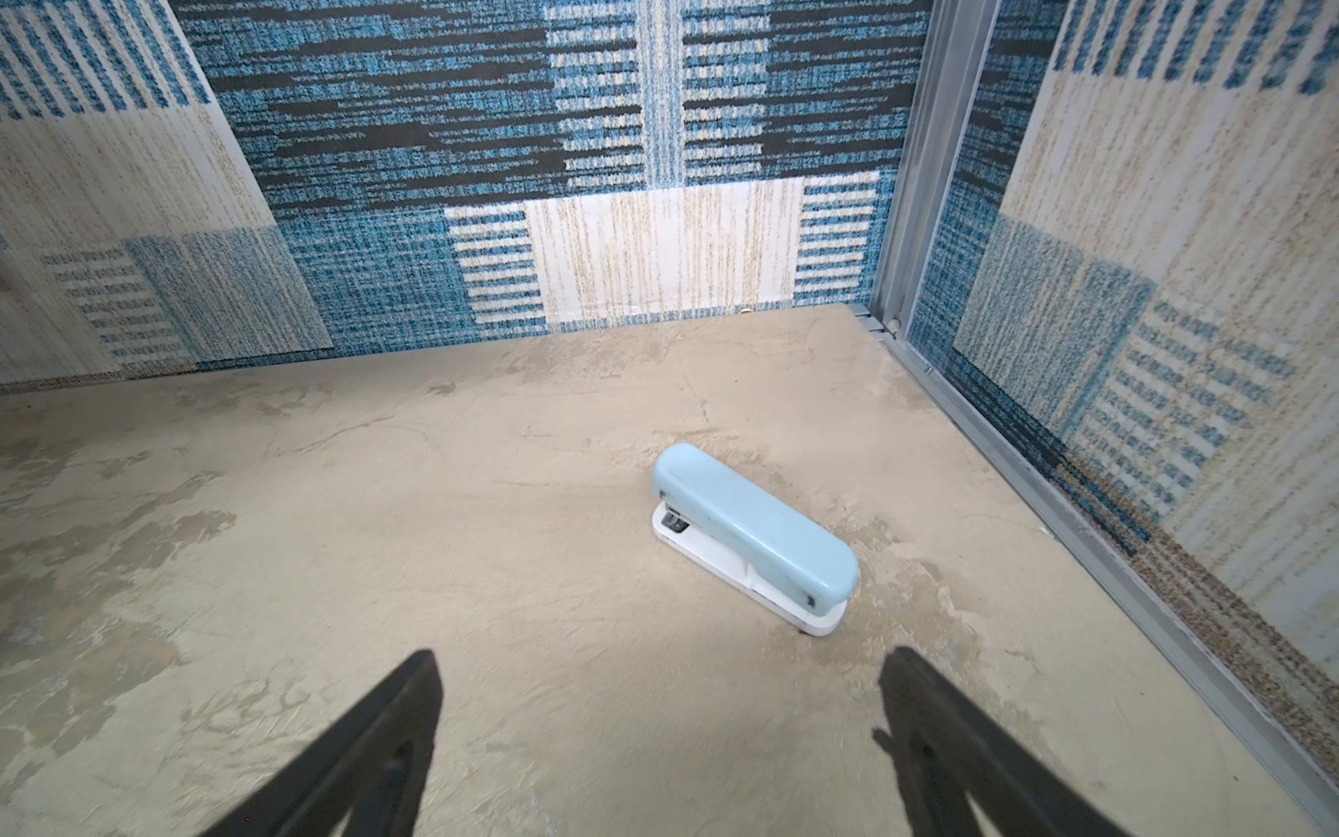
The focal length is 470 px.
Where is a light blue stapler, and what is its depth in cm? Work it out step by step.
Pixel: (718, 518)
Edges: (653, 477), (847, 601)
Size in pixels = √((847 - 653)² + (601 - 477)²) = 230 px
Real size ≈ 10.0 cm
Distance = focal length · real size / size in pixels = 470 · 10.0 / 230 = 20.4 cm
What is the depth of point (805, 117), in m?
0.403
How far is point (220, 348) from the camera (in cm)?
45.4
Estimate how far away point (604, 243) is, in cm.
44.6
